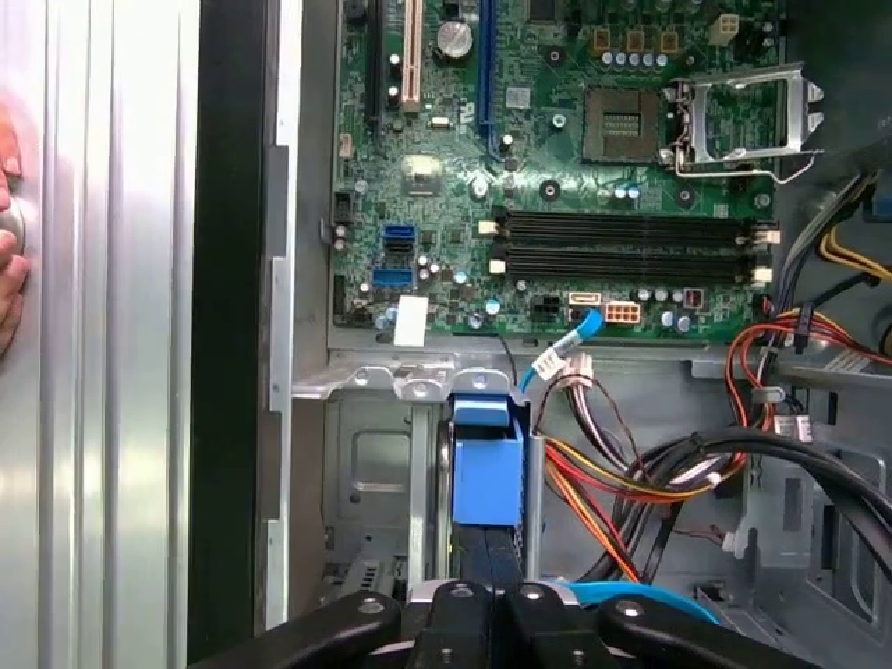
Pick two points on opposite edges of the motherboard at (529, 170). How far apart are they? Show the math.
Real size ≈ 23.5 cm
Edge pixels: (336, 170), (770, 170)
Apparent size = 770 − 336 = 434 px
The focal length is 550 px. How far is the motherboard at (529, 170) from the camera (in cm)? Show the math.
Depth = focal length × real size ÷ apparent size = 550 × 23.5 ÷ 434 = 29.8 cm
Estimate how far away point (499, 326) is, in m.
0.309
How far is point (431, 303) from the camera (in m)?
0.308
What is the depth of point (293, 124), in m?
0.158
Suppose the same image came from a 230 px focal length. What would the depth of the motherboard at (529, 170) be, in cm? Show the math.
Depth = focal length × real size ÷ apparent size = 230 × 23.5 ÷ 434 = 12.5 cm
